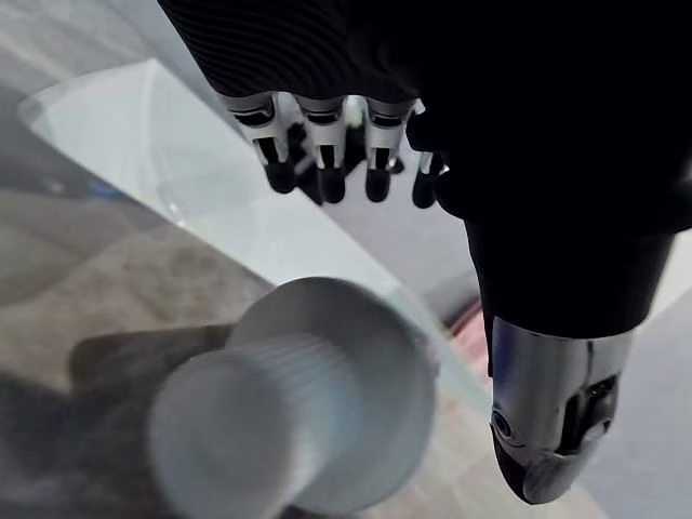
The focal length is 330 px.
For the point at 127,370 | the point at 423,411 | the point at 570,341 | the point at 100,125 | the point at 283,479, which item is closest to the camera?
the point at 570,341

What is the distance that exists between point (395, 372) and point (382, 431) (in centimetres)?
3.5

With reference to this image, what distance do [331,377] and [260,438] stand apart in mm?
25

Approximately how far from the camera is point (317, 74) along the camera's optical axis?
64mm

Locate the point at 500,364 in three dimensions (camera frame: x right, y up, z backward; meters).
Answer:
(0.031, -0.021, -0.070)

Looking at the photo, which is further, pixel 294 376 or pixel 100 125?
pixel 100 125

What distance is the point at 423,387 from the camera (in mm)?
118

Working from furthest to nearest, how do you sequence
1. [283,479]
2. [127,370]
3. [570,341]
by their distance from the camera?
[127,370]
[283,479]
[570,341]

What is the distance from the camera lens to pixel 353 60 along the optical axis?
5.8 centimetres

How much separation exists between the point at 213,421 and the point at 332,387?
0.109 feet

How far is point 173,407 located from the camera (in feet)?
0.272

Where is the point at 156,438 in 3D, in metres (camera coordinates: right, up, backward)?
(-0.052, -0.043, -0.083)

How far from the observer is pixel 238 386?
6.6 centimetres

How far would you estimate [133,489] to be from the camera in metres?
0.131

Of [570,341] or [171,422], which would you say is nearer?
[570,341]

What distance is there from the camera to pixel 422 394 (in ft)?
0.383

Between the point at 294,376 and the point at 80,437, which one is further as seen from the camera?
the point at 80,437

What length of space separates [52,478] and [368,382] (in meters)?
0.129

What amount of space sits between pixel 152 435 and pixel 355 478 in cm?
6.3

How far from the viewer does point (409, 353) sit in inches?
4.10

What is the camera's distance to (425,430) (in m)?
0.116

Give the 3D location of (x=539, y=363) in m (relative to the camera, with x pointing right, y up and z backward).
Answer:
(0.034, -0.018, -0.061)

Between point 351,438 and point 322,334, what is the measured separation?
4.4cm
